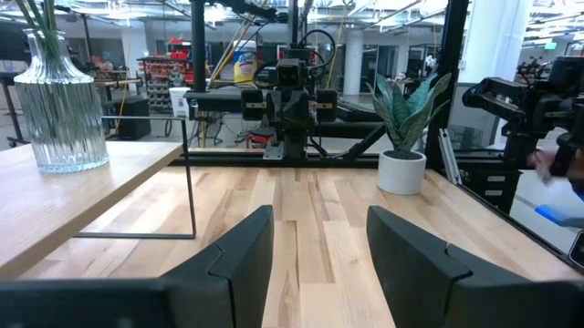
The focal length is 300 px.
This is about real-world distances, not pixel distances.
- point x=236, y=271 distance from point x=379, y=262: 5.2 cm
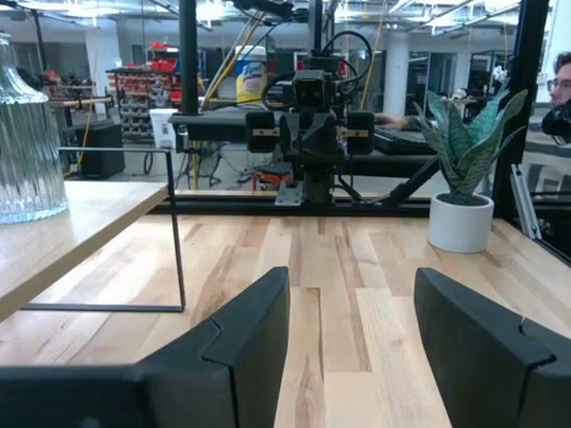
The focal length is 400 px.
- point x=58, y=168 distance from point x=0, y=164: 3.9 cm
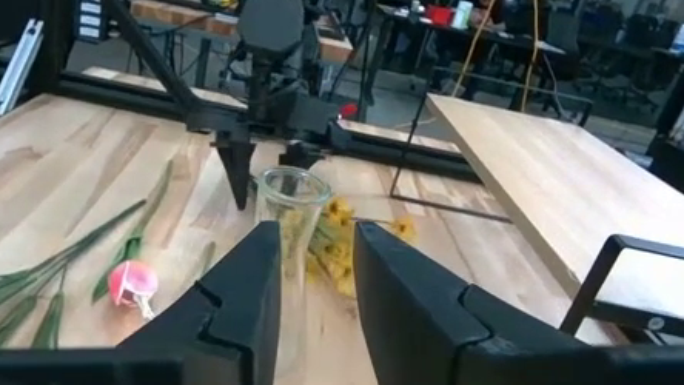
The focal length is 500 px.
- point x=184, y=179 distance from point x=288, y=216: 31.1 cm
